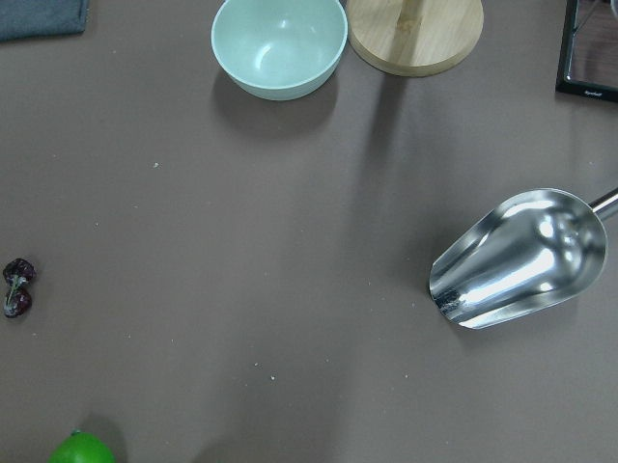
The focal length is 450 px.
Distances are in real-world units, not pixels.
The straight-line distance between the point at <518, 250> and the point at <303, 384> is nine inches.
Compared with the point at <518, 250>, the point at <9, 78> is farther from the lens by five inches.
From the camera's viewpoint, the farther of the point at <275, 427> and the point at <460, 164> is the point at <460, 164>.
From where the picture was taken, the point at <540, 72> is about nineteen inches away.
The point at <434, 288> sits sixteen inches from the camera.
